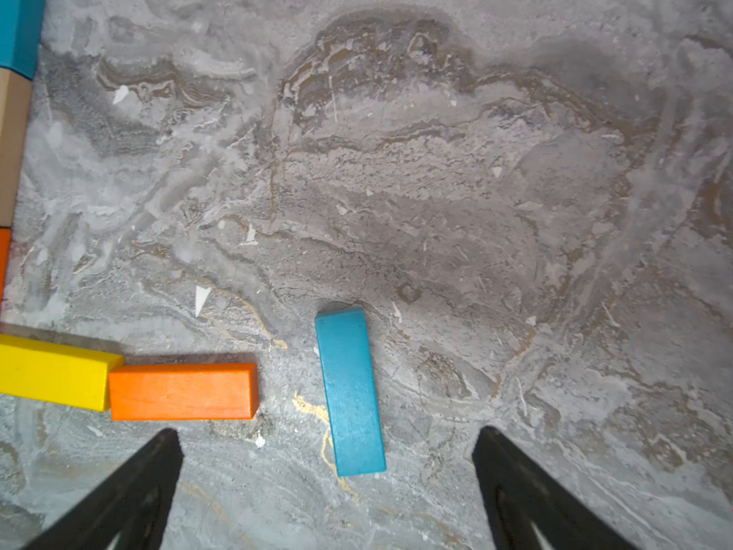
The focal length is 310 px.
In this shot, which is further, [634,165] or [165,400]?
[634,165]

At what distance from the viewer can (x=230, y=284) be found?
0.19 metres

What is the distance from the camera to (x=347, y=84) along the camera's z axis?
188 millimetres

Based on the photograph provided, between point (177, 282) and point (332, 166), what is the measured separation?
121 mm

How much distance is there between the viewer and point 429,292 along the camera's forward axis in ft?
0.65

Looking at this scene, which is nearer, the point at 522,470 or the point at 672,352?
the point at 522,470

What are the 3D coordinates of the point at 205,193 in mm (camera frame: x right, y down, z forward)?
(-103, -48, 185)

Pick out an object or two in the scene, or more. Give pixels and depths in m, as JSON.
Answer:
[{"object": "tabletop", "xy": [479, 189], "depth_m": 0.196}, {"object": "orange body block", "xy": [183, 392], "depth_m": 0.176}, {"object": "teal leg block", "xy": [352, 392], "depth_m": 0.181}]

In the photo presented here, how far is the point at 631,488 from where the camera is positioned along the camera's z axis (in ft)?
0.69

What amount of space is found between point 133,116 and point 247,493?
0.24m

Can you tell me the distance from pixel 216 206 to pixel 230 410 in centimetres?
11.8

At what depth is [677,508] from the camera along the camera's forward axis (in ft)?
0.69

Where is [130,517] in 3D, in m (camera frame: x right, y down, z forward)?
(-0.056, 0.054, 0.067)

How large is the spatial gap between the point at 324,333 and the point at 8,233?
0.22 m

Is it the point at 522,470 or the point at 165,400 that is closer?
the point at 522,470

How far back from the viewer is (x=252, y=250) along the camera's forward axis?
0.618 ft

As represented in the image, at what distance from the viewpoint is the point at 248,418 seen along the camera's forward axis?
17.9cm

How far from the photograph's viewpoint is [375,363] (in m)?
0.20
